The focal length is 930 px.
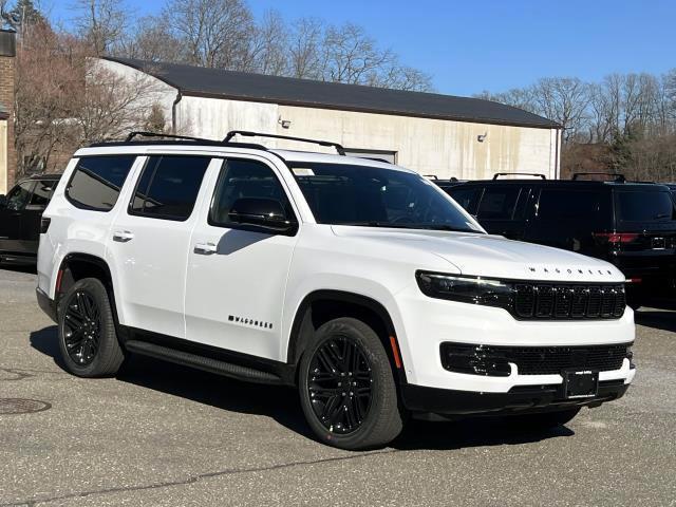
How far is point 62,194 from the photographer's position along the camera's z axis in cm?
843

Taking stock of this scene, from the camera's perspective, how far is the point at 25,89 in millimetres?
31297

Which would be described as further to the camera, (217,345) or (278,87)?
(278,87)

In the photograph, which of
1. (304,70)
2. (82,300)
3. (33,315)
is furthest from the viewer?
(304,70)

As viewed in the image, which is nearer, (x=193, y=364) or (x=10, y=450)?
(x=10, y=450)

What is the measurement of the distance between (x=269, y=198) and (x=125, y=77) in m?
32.5

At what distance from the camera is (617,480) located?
17.7 ft

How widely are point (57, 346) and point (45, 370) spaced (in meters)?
1.34

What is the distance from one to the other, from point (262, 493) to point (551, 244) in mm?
8329

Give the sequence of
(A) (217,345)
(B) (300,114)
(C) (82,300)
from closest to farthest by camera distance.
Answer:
(A) (217,345), (C) (82,300), (B) (300,114)

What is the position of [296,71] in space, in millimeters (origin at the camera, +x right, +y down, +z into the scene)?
(-3301, -14416, 73312)

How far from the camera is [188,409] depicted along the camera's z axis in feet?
22.5

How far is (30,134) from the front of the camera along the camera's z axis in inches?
1257

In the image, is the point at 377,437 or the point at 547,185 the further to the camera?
the point at 547,185

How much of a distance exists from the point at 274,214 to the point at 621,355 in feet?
7.97

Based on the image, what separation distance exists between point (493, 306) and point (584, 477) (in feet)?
3.78

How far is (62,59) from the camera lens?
108 feet

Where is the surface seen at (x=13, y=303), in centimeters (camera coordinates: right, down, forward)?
(-442, 68, 1262)

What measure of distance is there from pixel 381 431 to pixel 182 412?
1.81m

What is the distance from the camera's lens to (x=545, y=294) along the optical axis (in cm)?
547

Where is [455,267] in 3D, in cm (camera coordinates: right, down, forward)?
(68, 8, 532)

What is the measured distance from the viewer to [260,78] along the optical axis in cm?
4847

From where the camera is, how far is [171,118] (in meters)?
39.2
